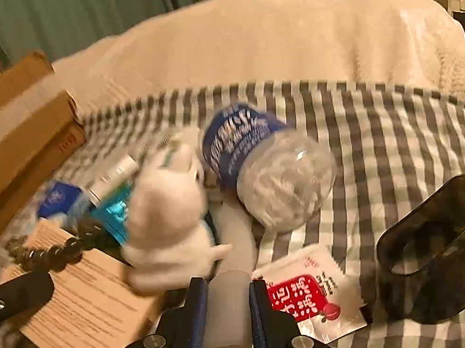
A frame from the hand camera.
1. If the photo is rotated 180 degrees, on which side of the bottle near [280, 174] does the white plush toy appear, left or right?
Right.
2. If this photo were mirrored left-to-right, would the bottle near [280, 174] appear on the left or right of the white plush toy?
Left.
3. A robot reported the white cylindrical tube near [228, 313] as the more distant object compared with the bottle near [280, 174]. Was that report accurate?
No.
